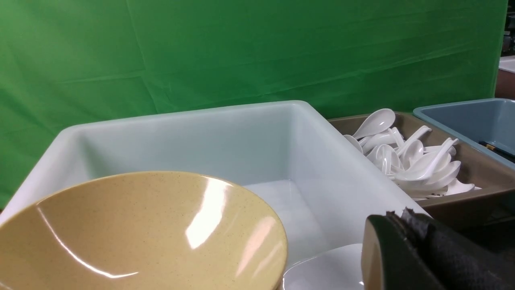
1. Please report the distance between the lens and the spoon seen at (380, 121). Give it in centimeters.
roughly 69 cm
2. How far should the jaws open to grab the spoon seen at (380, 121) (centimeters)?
roughly 4 cm
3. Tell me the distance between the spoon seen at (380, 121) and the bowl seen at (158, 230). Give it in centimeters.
roughly 49 cm
